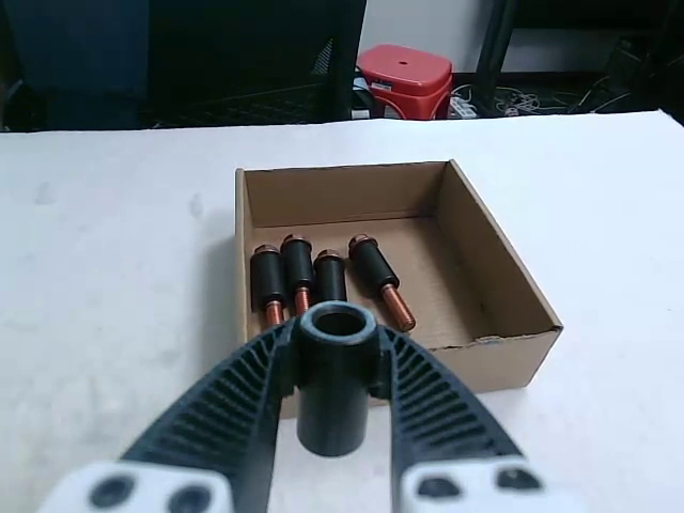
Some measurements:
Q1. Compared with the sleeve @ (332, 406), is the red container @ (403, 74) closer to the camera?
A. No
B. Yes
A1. A.

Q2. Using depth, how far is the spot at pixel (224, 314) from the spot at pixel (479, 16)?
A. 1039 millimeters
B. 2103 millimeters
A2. B.

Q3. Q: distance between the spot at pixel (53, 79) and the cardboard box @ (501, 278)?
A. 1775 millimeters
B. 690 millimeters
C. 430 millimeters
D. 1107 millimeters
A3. C.

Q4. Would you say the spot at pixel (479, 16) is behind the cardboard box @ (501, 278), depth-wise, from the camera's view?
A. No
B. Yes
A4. B.

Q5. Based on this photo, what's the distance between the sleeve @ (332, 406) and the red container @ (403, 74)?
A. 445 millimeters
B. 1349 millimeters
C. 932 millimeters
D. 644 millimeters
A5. B.

